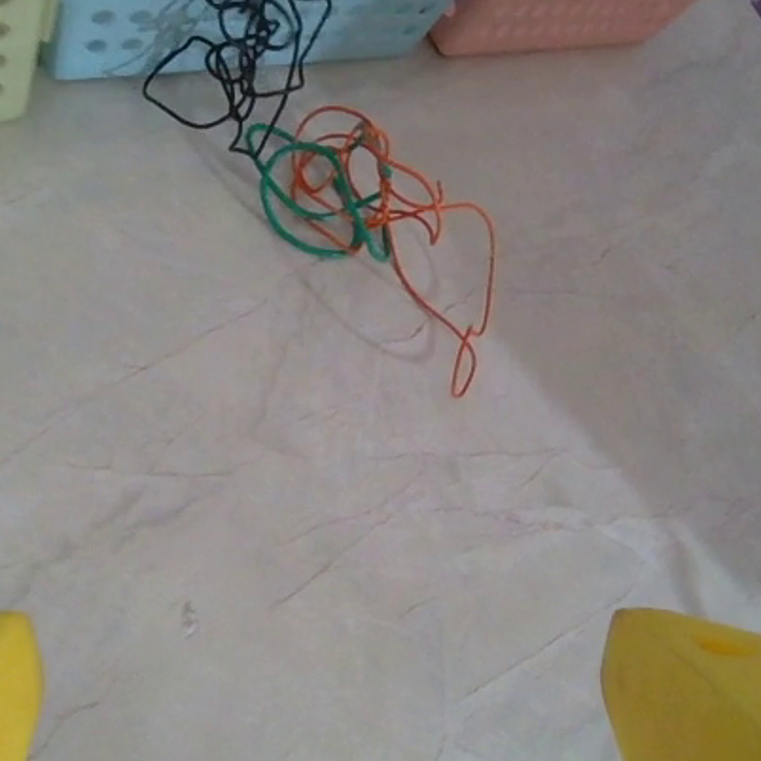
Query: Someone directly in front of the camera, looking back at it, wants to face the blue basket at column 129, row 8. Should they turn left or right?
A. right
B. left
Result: A. right
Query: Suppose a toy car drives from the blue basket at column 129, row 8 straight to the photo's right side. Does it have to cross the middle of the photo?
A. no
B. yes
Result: B. yes
